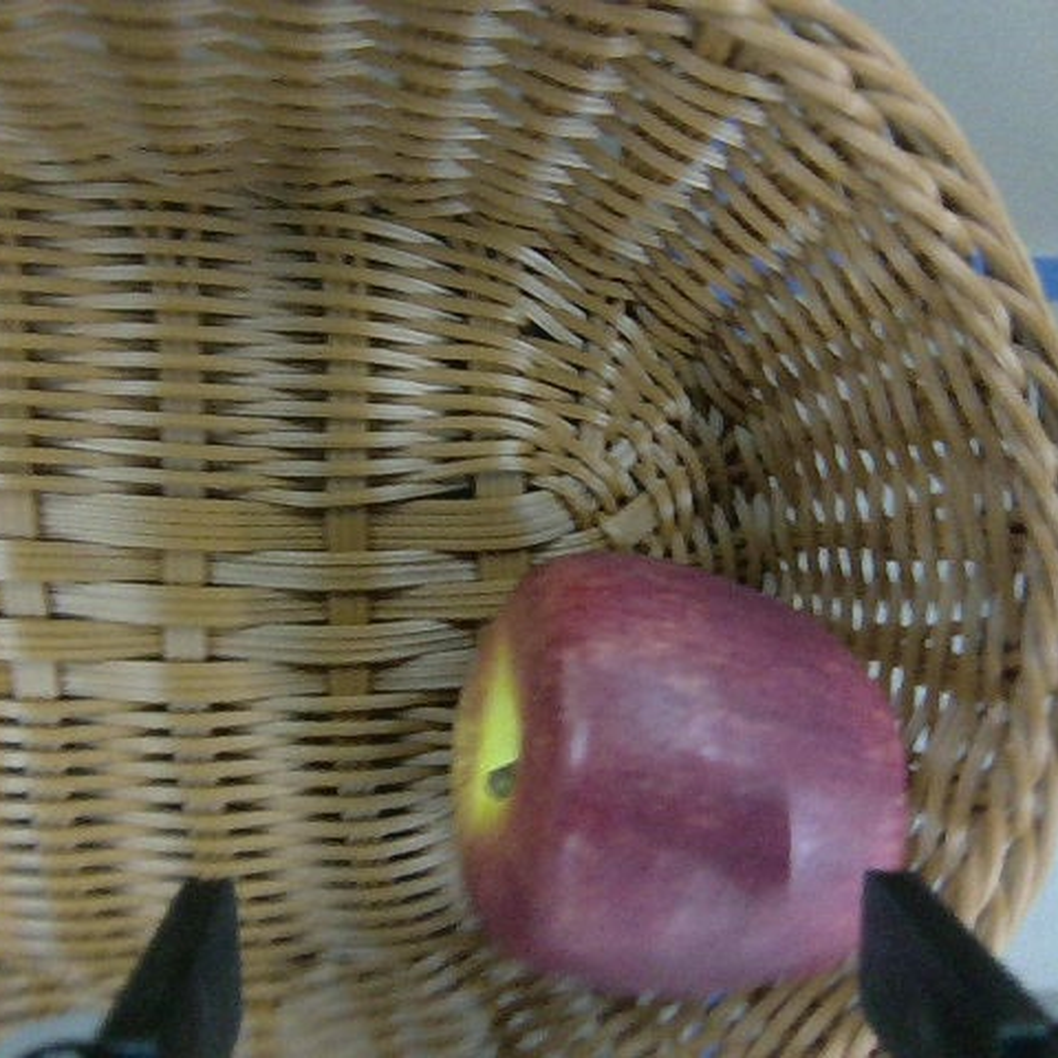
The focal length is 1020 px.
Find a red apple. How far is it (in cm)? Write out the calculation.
Position in the image: (679, 799)
Opposite edges: (455, 762), (903, 794)
Size in the image = √((903 - 455)² + (794 - 762)²) = 449 px
Actual size ≈ 8.1 cm
Depth = focal length × actual size / size in the image = 1020 × 8.1 / 449 = 18.4 cm
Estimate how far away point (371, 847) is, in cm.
22.6
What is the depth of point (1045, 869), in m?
0.18
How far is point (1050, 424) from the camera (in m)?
0.17
